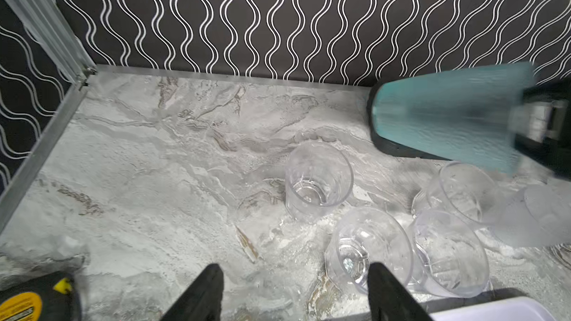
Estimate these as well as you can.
How far forward of the tool tip is the tape measure, along the tool axis?
A) 6.2 cm
B) 10.0 cm
Answer:
A)
How much should the hand move in the plane normal to the approach direction to point right at the tape measure?
A) left: 25.2 cm, up: 14.7 cm
B) left: 25.2 cm, down: 14.7 cm
C) right: 25.2 cm, up: 14.7 cm
D) right: 25.2 cm, down: 14.7 cm
Answer:
B)
